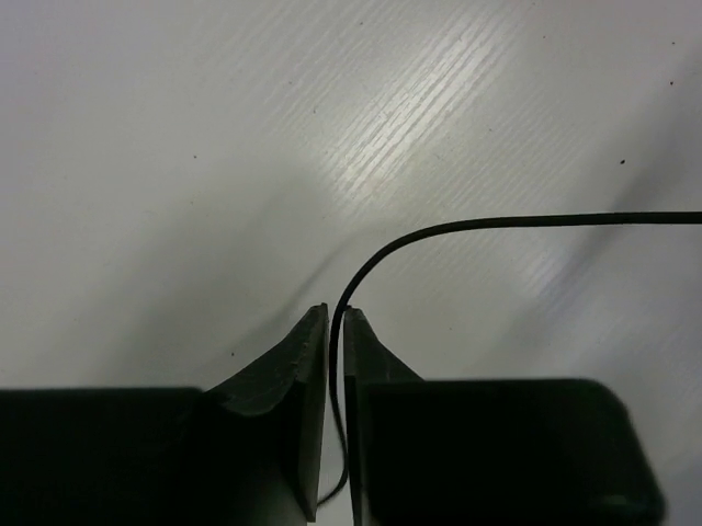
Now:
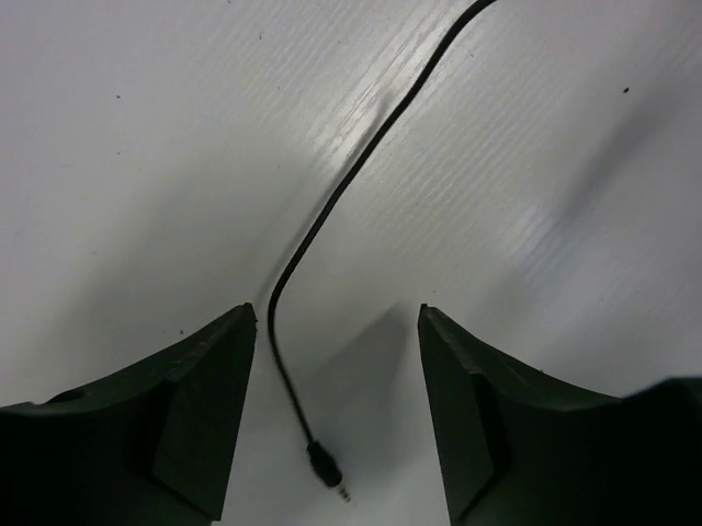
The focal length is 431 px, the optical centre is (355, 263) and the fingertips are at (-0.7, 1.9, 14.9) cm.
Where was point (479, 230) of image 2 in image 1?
[492, 276]
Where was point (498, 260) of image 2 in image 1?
[507, 301]
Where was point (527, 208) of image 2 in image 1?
[534, 259]
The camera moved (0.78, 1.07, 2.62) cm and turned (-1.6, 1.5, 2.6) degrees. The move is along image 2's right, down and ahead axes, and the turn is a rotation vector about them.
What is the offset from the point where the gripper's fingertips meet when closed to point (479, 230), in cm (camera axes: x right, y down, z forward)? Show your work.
In image 1: (492, 276)
Lens distortion: small
With the camera's turn undone = (492, 276) rotated by (1.6, -1.5, -2.6) degrees = (480, 258)
Disparity in y = 258 - 230 = 28 px
Pixels from centre = 258 - 263 = -5 px
Depth = (focal length · move down - pixels from centre · move ahead) / disparity = (431 · 1.07 - (-5) · 2.62) / 28 = (461.17 - (-13.1)) / 28 = 474.27 / 28 = 16.9 cm
Right of the camera = (x - centre x) · depth / focal length = (479 - 355) · 16.9 / 431 = 4.9 cm
Down from the camera = (y - centre y) · depth / focal length = (230 - 263) · 16.9 / 431 = -1.3 cm
From the fingertips = (right, down, depth) - fingertips = (4.9, -1.3, 16.9) - (-0.7, 1.9, 14.9) = (5.6, -3.2, 2.0) cm
Is that point where the fingertips would close? no
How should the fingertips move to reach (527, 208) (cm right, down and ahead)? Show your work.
In image 1: (534, 259)
Lens distortion: small
With the camera's turn undone = (534, 259) rotated by (1.6, -1.5, -2.6) degrees = (520, 239)
Disparity in y = 239 - 208 = 31 px
Pixels from centre = 239 - 263 = -24 px
Depth = (focal length · move down - pixels from centre · move ahead) / disparity = (431 · 1.07 - (-24) · 2.62) / 31 = (461.17 - (-62.88)) / 31 = 524.05 / 31 = 16.9 cm
Right of the camera = (x - centre x) · depth / focal length = (527 - 355) · 16.9 / 431 = 6.7 cm
Down from the camera = (y - centre y) · depth / focal length = (208 - 263) · 16.9 / 431 = -2.2 cm
From the fingertips = (right, down, depth) - fingertips = (6.7, -2.2, 16.9) - (-0.7, 1.9, 14.9) = (7.4, -4.1, 2.0) cm
Is that point where the fingertips would close? no
